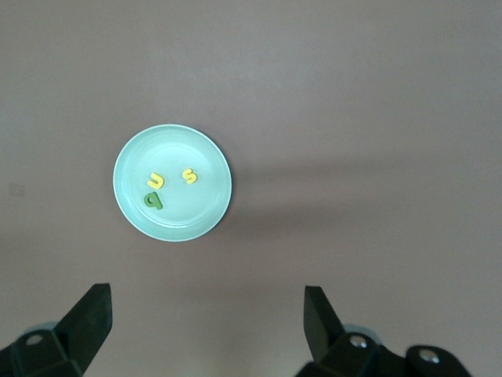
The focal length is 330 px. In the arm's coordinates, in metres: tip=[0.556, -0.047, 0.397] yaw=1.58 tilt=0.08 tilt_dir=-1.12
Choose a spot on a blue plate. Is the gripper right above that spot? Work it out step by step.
Blue plate: at (173, 185)
Going straight down, the gripper lands at: (241, 174)
Gap right in the picture ~ -0.116 m
Gap up in the picture ~ -0.018 m
Picture right, in the arm's axes = (cos(yaw), sin(yaw)) = (cos(1.58), sin(1.58)) = (-0.009, 1.000)
Picture up, in the arm's axes = (-sin(yaw), cos(yaw)) = (-1.000, -0.009)
Move = gap right * picture right + gap up * picture up = -0.116 * (-0.009, 1.000) + (-0.018) * (-1.000, -0.009) = (0.019, -0.116) m
New position = tip + move = (0.556, -0.047) + (0.019, -0.116) = (0.575, -0.163) m
Distance to move = sqrt(0.019**2 + (-0.116)**2) = 0.118 m
Lined up (within 0.02 m)? 0.118 >= 0.02, so no
